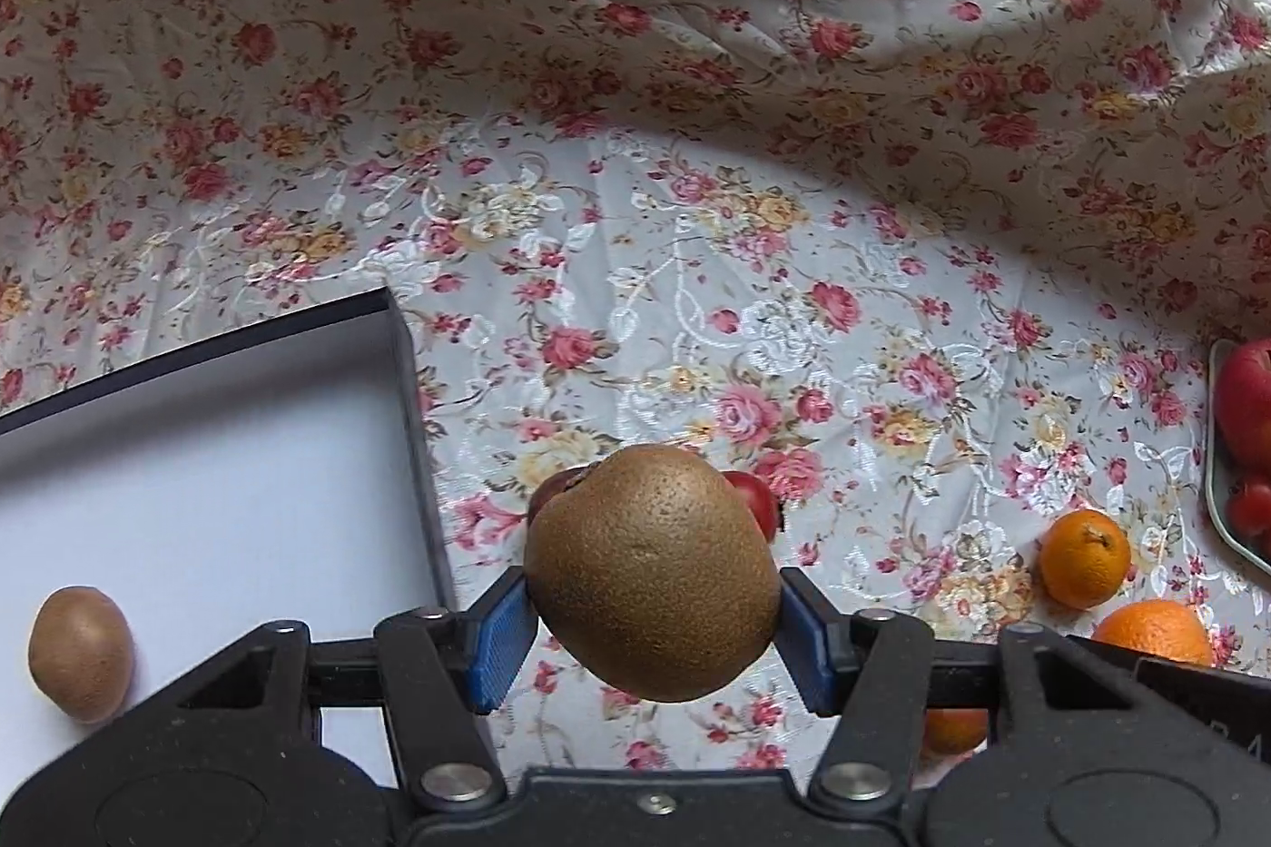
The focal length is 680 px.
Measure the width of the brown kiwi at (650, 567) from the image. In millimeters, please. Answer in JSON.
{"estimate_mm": 46}
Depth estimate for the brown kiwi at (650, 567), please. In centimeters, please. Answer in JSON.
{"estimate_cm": 12.2}
